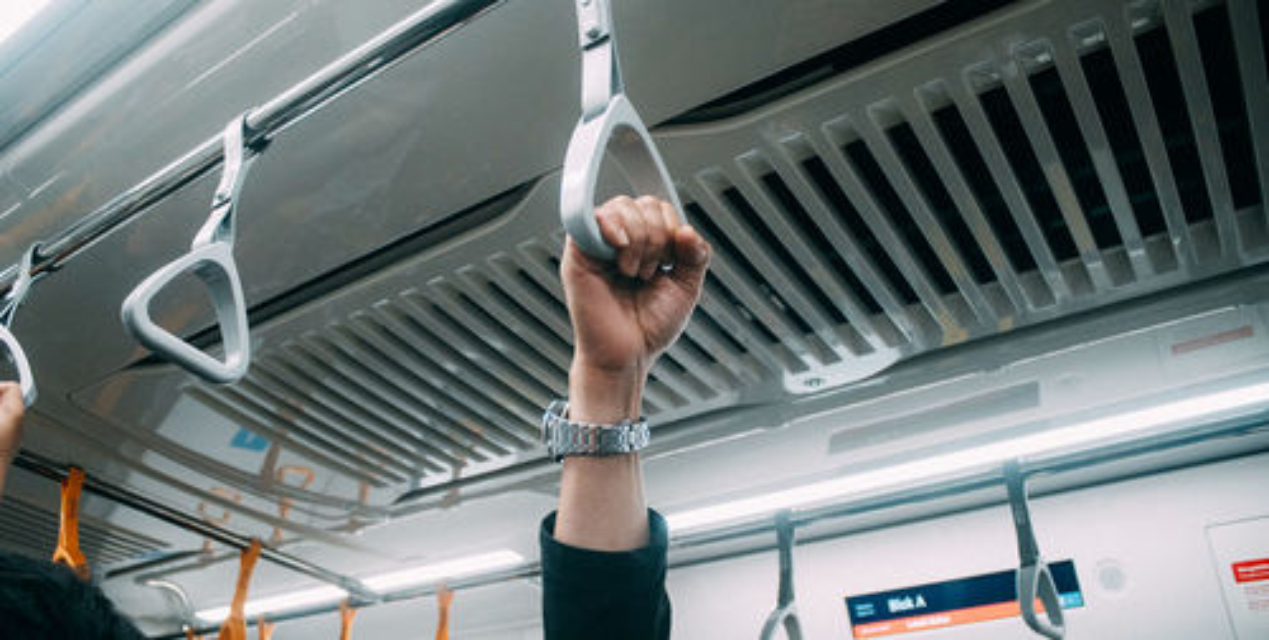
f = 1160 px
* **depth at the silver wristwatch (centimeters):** 81
